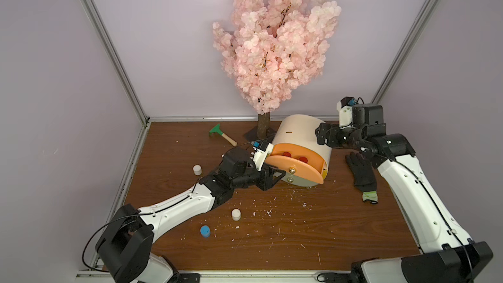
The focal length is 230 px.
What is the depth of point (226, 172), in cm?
62.0
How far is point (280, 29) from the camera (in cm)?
66.1
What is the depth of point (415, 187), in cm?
44.8
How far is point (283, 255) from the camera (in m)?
0.809
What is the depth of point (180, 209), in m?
0.510
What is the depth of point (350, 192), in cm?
96.0
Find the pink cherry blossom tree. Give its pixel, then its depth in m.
(270, 48), 0.665 m
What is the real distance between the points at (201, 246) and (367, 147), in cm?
64.1
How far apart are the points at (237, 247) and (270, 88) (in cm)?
56.4
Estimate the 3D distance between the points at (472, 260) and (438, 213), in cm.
7.8
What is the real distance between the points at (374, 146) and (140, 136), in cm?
109.9
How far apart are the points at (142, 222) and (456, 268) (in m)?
0.552
